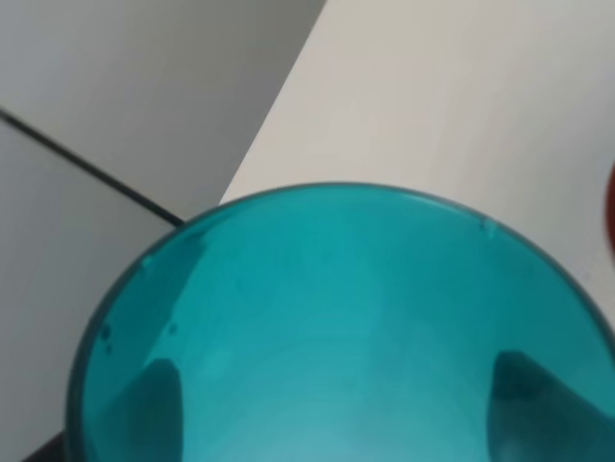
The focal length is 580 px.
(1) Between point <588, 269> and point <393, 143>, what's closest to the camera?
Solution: point <588, 269>
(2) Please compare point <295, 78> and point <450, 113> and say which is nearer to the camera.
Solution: point <450, 113>
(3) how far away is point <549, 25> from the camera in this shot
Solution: about 26.3 cm
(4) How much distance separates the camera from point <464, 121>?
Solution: about 26.3 cm
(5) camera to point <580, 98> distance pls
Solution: about 24.1 cm
